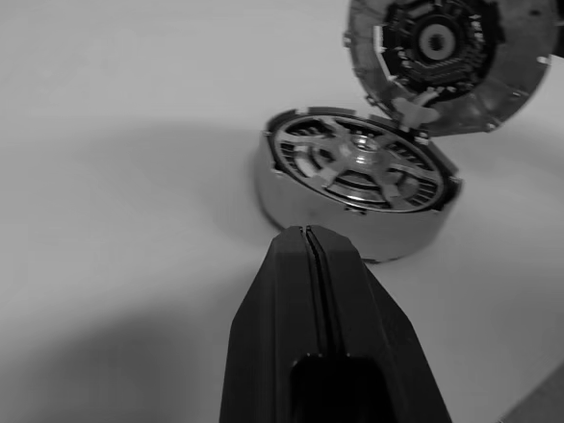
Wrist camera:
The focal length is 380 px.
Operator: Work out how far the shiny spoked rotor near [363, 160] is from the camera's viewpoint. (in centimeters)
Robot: 16.6
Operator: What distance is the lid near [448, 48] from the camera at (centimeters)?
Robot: 15.0
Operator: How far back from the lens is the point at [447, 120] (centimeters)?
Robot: 16.4
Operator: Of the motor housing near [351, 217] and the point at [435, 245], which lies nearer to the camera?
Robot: motor housing near [351, 217]
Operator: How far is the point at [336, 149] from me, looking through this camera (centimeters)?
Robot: 16.9
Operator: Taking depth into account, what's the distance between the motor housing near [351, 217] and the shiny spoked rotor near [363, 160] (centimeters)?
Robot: 3.4
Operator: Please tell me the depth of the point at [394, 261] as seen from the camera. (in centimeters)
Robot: 16.4
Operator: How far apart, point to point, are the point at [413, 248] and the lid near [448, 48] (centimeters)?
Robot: 8.1
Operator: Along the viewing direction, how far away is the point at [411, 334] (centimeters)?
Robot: 6.4
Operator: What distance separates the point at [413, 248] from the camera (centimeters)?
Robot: 15.9
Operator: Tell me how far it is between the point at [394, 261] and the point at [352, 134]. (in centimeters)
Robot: 6.4
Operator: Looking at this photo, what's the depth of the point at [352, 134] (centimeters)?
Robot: 18.5
